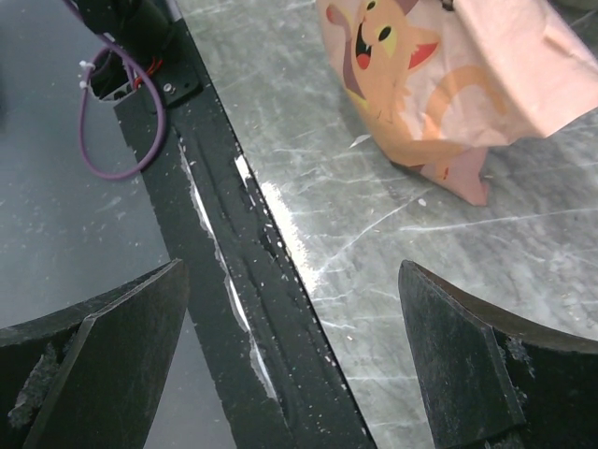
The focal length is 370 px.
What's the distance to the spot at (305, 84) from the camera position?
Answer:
About 15.7 in.
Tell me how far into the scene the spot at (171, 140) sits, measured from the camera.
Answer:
About 16.7 in.
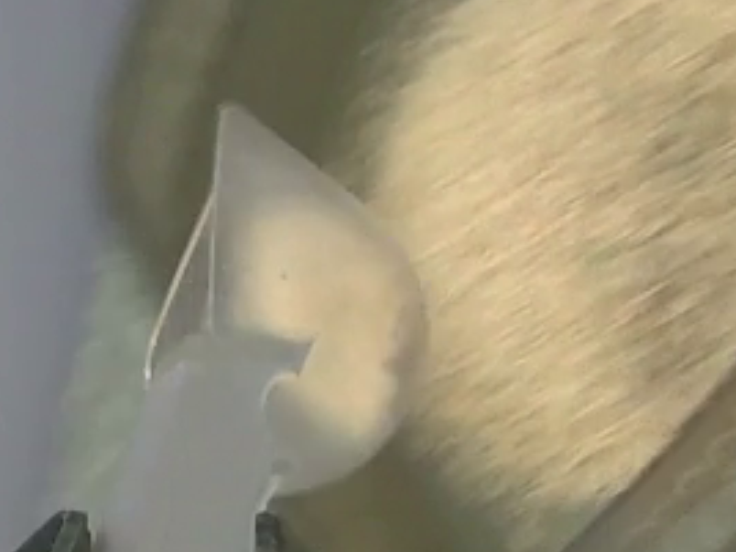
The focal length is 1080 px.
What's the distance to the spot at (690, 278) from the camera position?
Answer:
About 12.6 in.
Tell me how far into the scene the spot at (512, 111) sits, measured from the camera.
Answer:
About 15.4 in.
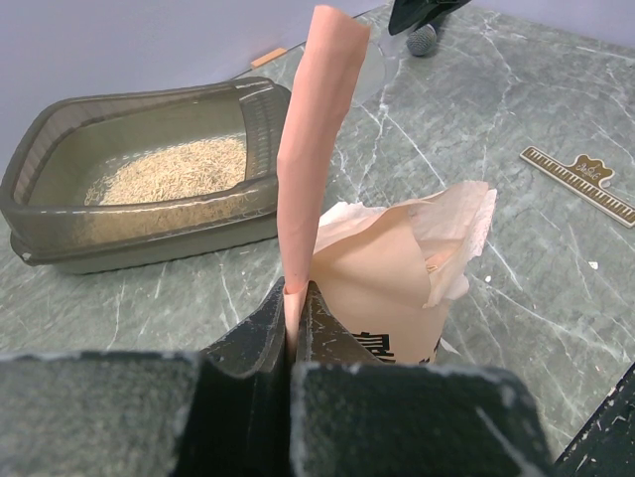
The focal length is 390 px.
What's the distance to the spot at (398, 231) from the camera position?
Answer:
About 5.9 in.
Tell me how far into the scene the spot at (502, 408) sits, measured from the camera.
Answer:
About 1.2 in.
